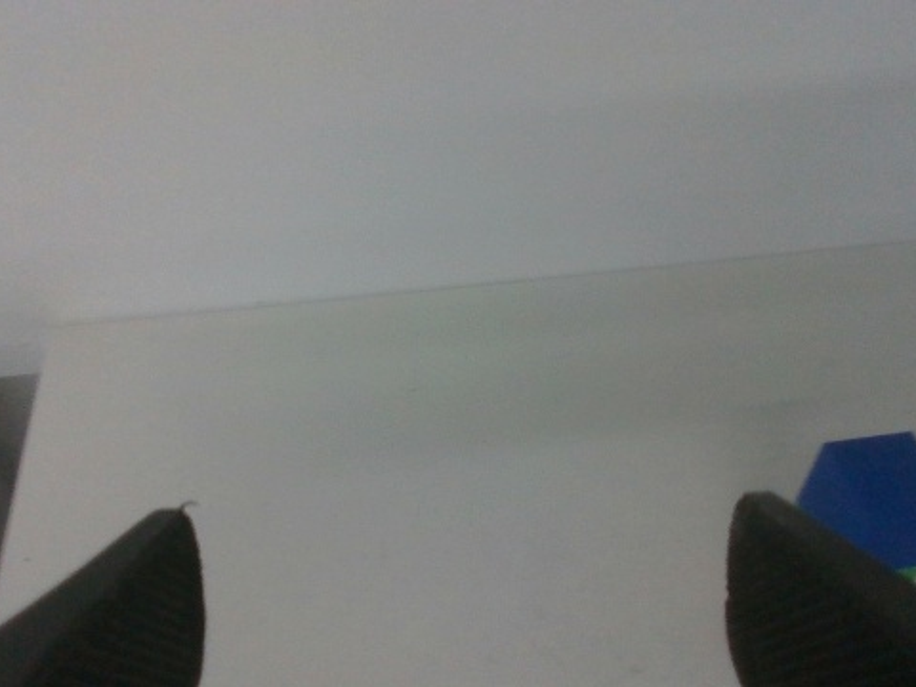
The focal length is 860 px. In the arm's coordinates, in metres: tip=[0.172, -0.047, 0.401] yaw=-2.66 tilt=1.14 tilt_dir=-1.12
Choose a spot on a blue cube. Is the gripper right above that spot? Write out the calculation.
Blue cube: pixel (880, 499)
Where the gripper would land: below the image
Gap right in the image ≈ 0.223 m
Gap up in the image ≈ 0.178 m
Image right, in the arm's axes = (cos(yaw), sin(yaw)) = (cos(-2.66), sin(-2.66)) = (-0.886, -0.463)
Image up, in the arm's axes = (-sin(yaw), cos(yaw)) = (0.463, -0.886)
Move = gap right × image right + gap up × image up = 0.223 × (-0.886, -0.463) + 0.178 × (0.463, -0.886) = (-0.115, -0.261) m
New position = tip + move = (0.172, -0.047) + (-0.115, -0.261) = (0.057, -0.308) m
Length of the move = √((-0.115)² + (-0.261)²) = 0.285 m
Lined up (within 0.02 m)? 0.285 ≥ 0.02, so no
